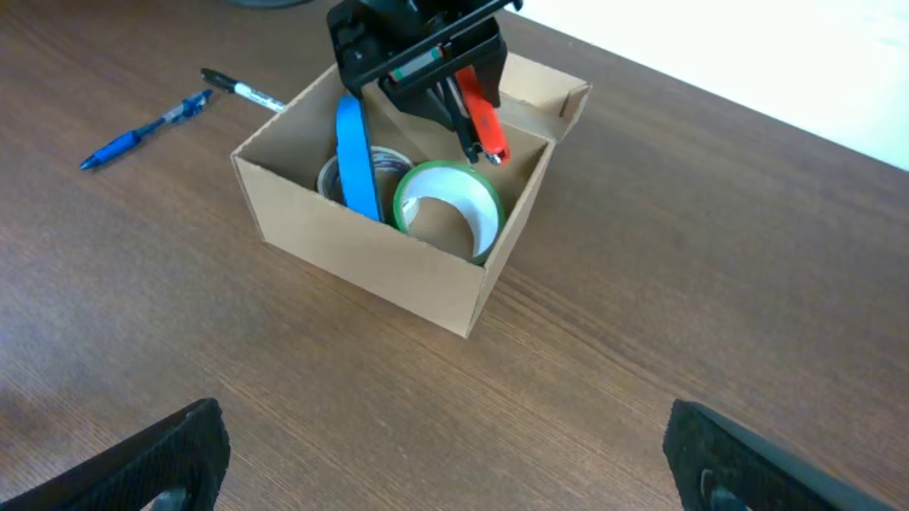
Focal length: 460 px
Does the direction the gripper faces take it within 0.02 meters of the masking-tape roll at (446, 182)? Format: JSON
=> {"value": false}
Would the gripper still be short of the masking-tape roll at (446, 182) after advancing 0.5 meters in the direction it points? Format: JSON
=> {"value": false}
